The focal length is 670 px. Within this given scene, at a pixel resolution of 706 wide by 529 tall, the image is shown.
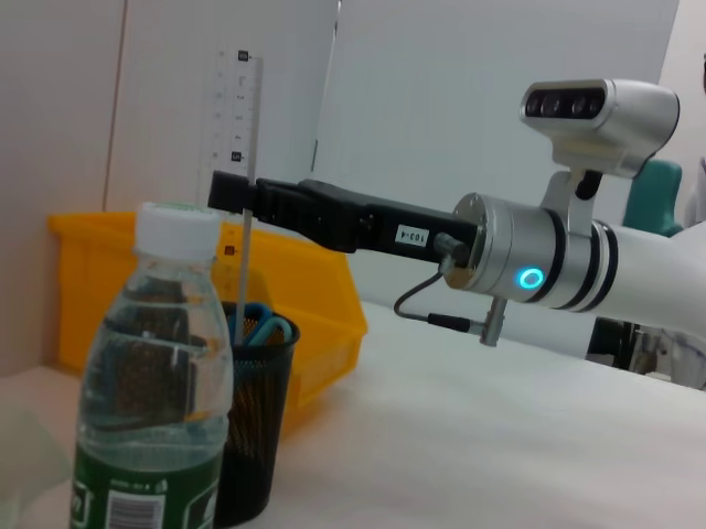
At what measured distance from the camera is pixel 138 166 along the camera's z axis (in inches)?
22.91

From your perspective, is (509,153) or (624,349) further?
(624,349)

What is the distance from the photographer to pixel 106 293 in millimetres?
498

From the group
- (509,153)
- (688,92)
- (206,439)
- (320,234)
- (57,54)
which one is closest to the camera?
(206,439)

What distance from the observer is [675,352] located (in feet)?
5.82

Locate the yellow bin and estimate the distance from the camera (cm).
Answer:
(321,287), 56.5 cm

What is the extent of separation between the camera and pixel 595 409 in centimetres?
64.9

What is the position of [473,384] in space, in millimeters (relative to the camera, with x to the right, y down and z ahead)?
(126, 115, 662)

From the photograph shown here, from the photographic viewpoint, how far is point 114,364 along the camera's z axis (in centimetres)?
25.5

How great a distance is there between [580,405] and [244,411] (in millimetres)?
418

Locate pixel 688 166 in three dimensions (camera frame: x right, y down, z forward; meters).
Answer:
(1.103, -0.324, 2.181)

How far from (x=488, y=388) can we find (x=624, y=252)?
0.911ft

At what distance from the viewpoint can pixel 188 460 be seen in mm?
262

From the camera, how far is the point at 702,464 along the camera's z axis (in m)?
0.56

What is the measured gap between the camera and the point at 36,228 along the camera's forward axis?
1.619ft

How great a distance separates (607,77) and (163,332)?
69.9cm

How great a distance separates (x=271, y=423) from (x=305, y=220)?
118 millimetres

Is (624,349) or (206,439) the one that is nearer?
(206,439)
